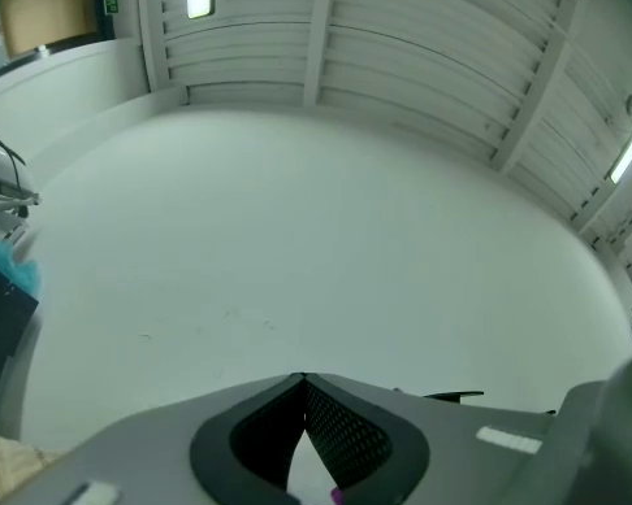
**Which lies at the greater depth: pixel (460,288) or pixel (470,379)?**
Pixel (460,288), I'd say.

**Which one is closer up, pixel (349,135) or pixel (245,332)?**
Pixel (245,332) is the nearer one.

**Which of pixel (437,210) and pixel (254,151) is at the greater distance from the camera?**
Farther: pixel (254,151)

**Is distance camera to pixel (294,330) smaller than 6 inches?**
nope

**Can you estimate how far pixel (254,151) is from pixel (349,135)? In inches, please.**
Somewhere around 23.7 inches.

